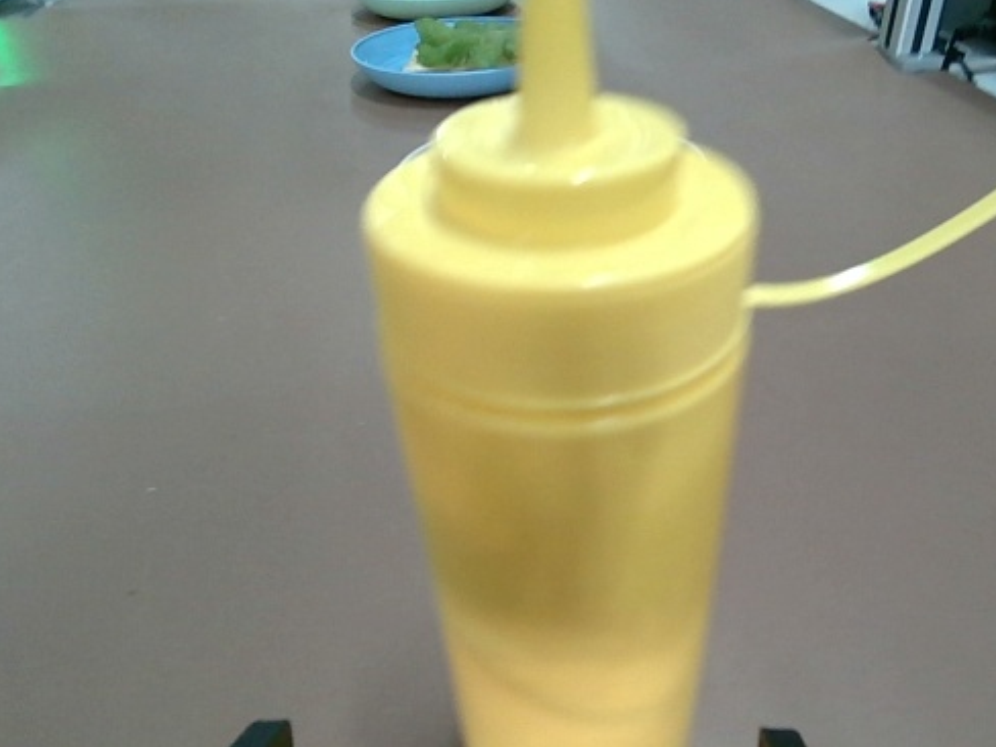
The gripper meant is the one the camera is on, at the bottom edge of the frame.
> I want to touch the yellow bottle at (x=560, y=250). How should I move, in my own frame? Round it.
right: 1 cm, up: 9 cm and back: 5 cm
